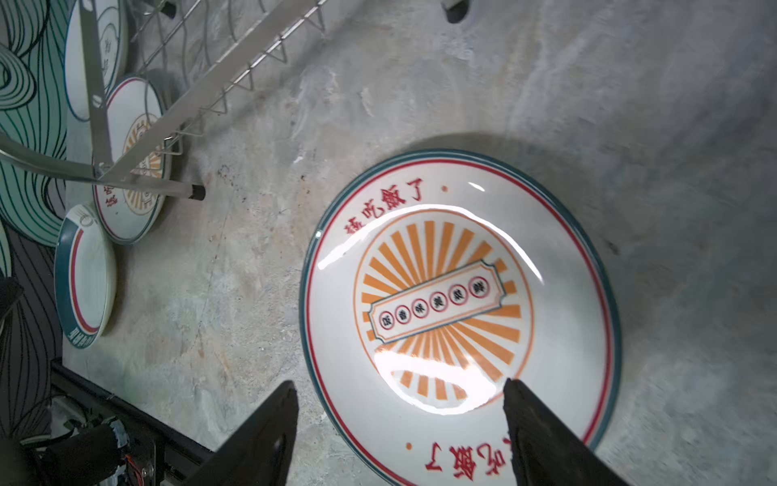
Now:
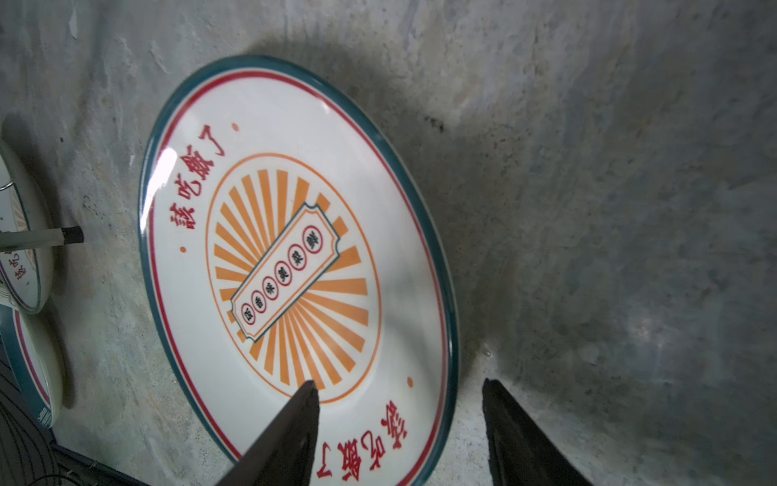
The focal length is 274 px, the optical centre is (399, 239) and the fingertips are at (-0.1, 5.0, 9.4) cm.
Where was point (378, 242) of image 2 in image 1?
[547, 310]
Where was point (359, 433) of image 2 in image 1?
[476, 443]
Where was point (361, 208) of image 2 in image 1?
[538, 281]
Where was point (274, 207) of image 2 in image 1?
[449, 252]
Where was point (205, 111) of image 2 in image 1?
[424, 171]
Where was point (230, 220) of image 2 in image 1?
[398, 246]
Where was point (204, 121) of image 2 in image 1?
[419, 176]
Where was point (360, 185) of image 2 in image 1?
[545, 265]
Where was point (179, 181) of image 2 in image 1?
[368, 203]
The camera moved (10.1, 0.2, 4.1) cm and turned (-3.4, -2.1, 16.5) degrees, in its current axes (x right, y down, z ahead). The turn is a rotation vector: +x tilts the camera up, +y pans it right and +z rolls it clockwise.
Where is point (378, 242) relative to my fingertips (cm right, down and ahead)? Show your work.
In image 1: (547, 310)
Lens distortion: small
With the camera's turn undone = (547, 310) rotated by (3.4, 2.1, -16.5) degrees = (571, 248)
Parallax in x = 571 − 378 = 193 px
Pixels from centre = 571 − 399 = 172 px
Depth = (focal length × move right − pixels from centre × move ahead) / parallax = (274 × 10.1 − 172 × 4.1) / 193 = (2767.4 − 705.2) / 193 = 2062.2 / 193 = 10.7 cm
Right of the camera = (x − centre x) × depth / focal length = (378 − 399) × 10.7 / 274 = -0.8 cm
Down from the camera = (y − centre y) × depth / focal length = (242 − 239) × 10.7 / 274 = 0.1 cm
From the fingertips = (right, down, depth) − fingertips = (-0.8, 0.1, 10.7) − (-0.1, 5.0, 9.4) = (-0.7, -4.9, 1.3) cm
Between the fingers? no
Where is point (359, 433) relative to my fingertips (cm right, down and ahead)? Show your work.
In image 1: (476, 443)
Lens distortion: small
With the camera's turn undone = (476, 443) rotated by (3.4, 2.1, -16.5) degrees = (535, 391)
Parallax in x = 535 − 359 = 176 px
Pixels from centre = 535 − 399 = 136 px
Depth = (focal length × move right − pixels from centre × move ahead) / parallax = (274 × 10.1 − 136 × 4.1) / 176 = (2767.4 − 557.6) / 176 = 2209.8 / 176 = 12.6 cm
Right of the camera ≈ -1.8 cm
Down from the camera ≈ 8.4 cm
From the fingertips = (right, down, depth) − fingertips = (-1.8, 8.4, 12.6) − (-0.1, 5.0, 9.4) = (-1.7, 3.4, 3.2) cm
Between the fingers? no
